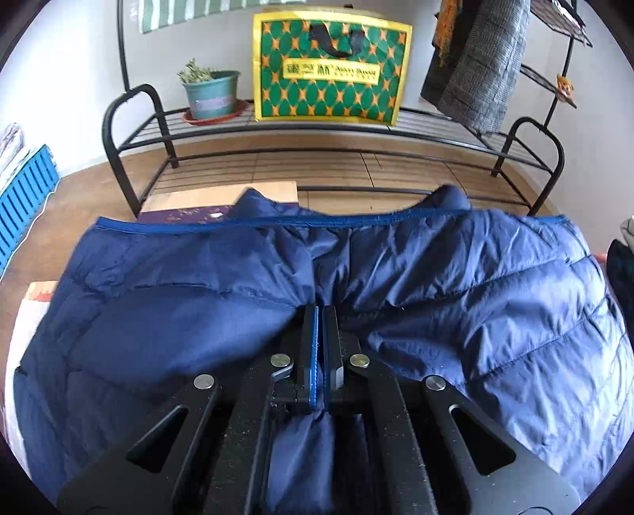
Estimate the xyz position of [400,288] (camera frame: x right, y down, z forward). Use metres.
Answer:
(0.044, 0.019, 0.123)

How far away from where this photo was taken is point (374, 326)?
0.12 m

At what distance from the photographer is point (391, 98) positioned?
467mm

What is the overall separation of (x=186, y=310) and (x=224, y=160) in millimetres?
847

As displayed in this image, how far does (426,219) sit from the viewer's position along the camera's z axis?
0.14 metres

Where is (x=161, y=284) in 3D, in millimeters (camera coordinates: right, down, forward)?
(-83, 17, 111)

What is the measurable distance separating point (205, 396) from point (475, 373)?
126 mm

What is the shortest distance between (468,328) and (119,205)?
1050mm

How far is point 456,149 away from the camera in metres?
1.03

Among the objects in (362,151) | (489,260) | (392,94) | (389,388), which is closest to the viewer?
(389,388)

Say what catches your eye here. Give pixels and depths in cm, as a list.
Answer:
- black metal rack (139,131): 53.9 cm
- green-and-yellow bag (331,67): 40.9 cm
- navy puffer jacket (436,285): 11.9 cm
- potted plant (210,93): 46.3 cm

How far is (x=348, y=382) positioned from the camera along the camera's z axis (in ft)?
0.23

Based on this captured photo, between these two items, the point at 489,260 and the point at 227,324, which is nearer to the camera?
the point at 227,324

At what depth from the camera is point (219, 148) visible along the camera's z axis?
87.1 centimetres

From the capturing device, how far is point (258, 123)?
515mm

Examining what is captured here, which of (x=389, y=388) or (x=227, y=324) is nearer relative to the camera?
(x=389, y=388)

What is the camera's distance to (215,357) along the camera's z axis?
0.09 m

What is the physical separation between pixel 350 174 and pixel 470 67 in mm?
516
